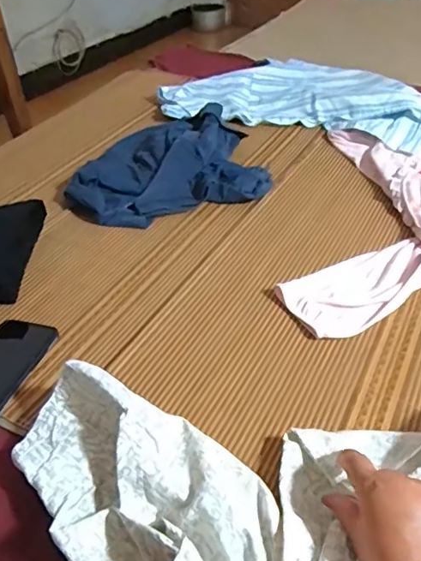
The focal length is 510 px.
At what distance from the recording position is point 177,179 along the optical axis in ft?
2.848

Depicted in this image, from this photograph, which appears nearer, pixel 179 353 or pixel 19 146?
pixel 179 353

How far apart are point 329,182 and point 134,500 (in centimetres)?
66.4

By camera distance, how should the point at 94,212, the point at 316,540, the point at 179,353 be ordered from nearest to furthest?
1. the point at 316,540
2. the point at 179,353
3. the point at 94,212

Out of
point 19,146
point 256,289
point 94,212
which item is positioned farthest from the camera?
point 19,146

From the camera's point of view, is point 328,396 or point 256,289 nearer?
point 328,396

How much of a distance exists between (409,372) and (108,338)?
358 mm

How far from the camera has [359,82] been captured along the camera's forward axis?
44.24 inches

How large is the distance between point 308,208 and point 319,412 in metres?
0.403

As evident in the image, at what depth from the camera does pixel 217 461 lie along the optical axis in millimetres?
438

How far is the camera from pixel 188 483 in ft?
1.431

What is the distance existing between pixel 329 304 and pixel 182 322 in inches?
7.55

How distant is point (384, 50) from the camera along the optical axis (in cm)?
147.3

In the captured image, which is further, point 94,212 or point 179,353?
point 94,212

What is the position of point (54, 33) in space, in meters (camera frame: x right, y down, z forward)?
(-0.662, -1.047, 2.144)

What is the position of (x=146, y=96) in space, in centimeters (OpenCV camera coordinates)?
(-14.9, -42.6, 117.0)

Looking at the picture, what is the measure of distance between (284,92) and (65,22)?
4.794 ft

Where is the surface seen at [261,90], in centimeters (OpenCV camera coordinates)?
(11.8, -43.5, 115.8)

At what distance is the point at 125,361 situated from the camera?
60.7 cm

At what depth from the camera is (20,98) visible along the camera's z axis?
154.0cm

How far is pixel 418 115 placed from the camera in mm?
1022

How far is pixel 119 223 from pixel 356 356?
0.425 meters

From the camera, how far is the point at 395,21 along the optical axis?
1.544m
